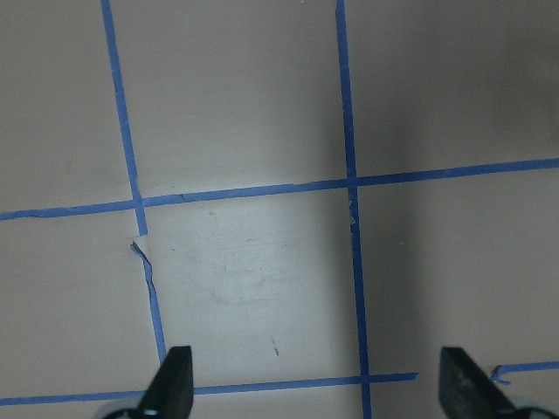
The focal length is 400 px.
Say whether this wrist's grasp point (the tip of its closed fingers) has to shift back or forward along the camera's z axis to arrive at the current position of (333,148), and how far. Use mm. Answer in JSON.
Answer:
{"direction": "forward", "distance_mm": 277}

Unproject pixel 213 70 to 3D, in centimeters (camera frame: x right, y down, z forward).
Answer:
(-7.4, -14.6, 42.6)

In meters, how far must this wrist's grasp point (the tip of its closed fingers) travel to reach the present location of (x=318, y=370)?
0.354

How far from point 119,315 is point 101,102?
0.246 metres

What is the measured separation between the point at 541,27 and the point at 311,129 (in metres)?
0.254

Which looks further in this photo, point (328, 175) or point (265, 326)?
point (265, 326)

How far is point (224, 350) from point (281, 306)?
0.090 m

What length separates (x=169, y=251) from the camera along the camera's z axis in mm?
465

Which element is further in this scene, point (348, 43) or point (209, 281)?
point (209, 281)

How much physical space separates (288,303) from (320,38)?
29.3 centimetres

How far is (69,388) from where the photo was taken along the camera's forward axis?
50.1 centimetres

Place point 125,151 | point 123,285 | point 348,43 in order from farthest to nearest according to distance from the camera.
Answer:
point 123,285 → point 125,151 → point 348,43

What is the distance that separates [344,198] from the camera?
44.7 cm

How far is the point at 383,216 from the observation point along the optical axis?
0.449 m

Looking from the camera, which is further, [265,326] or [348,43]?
[265,326]

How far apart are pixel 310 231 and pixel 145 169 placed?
7.73 inches

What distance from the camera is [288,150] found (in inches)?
17.29

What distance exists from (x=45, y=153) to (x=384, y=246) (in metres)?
0.393

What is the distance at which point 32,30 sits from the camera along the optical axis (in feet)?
1.394

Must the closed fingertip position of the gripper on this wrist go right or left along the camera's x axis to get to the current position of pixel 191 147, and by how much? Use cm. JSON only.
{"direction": "left", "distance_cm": 11.2}

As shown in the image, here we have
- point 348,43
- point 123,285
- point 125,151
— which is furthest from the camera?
point 123,285

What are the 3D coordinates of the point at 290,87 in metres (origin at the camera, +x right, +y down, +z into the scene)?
(0.007, -0.128, 0.427)

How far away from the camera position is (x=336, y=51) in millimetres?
419

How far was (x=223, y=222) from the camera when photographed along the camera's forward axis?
0.456 meters

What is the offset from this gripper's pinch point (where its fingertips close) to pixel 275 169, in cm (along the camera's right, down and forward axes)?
(-2.0, -10.1, 28.3)

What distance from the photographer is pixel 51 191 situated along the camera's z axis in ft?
1.497

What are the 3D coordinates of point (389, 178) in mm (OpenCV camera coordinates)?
(116, -33, 441)
